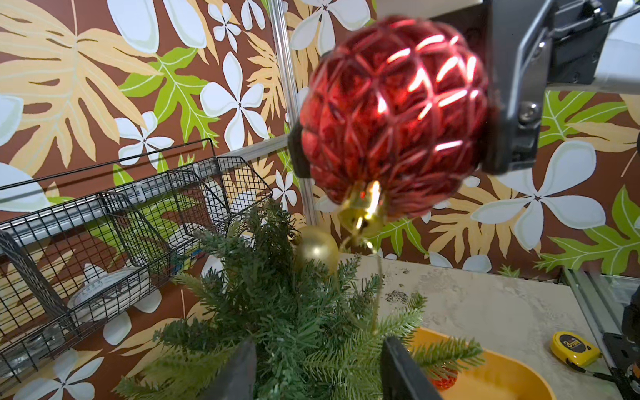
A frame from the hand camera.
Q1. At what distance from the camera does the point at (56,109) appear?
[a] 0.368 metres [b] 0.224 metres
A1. [a] 0.368 metres

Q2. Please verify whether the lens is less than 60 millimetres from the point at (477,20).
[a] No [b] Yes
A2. [a] No

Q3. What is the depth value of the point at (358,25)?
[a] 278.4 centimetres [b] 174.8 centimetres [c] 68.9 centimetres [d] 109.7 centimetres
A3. [c] 68.9 centimetres

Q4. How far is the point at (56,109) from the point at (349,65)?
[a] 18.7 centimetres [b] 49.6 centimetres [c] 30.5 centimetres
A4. [b] 49.6 centimetres

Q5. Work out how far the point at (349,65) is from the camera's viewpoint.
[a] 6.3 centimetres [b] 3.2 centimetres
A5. [a] 6.3 centimetres

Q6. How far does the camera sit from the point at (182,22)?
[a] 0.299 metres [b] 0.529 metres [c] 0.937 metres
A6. [b] 0.529 metres

